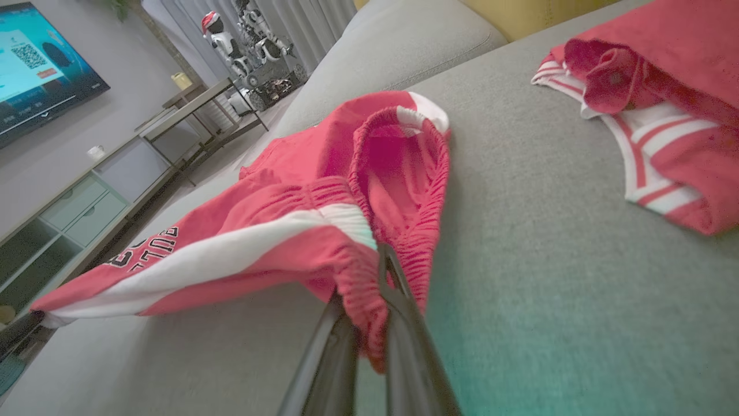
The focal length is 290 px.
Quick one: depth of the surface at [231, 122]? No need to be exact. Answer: 308 cm
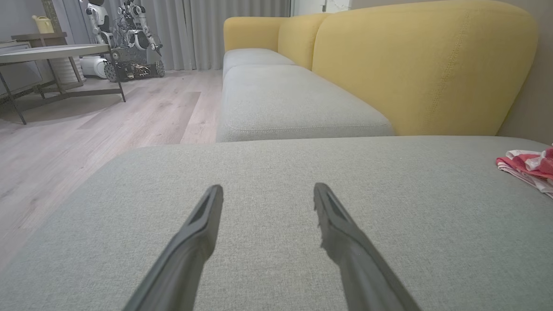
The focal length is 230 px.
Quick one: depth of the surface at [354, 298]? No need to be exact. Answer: 7 cm
